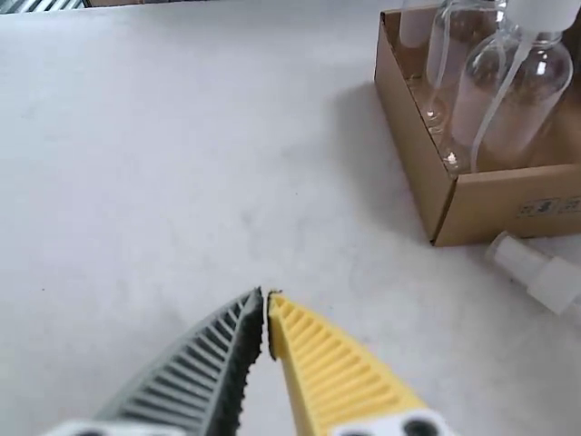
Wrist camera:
Along the camera's viewing axis, the loose bottle at (536, 265) is 242mm out.
The spot at (537, 209) is at a depth of 254mm.
Measured from the camera, the spot at (353, 302) is 253mm away.
